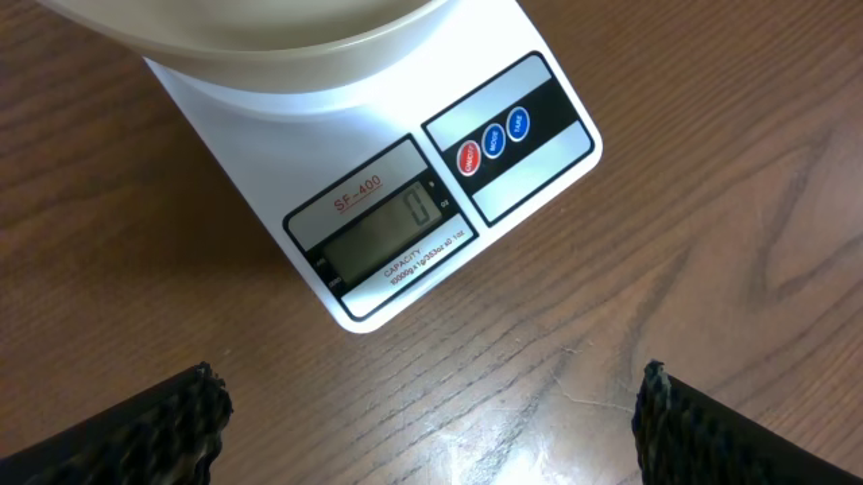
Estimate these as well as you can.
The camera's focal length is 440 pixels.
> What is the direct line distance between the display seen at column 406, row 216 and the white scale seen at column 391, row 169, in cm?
~2.1cm
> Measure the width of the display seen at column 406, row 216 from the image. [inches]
It's about 0.8in across.
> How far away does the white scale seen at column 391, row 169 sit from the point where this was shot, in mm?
Approximately 190mm.
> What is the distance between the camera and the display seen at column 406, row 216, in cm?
It's roughly 19.2cm from the lens.
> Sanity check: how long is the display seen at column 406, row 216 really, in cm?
Probably 5.1cm.
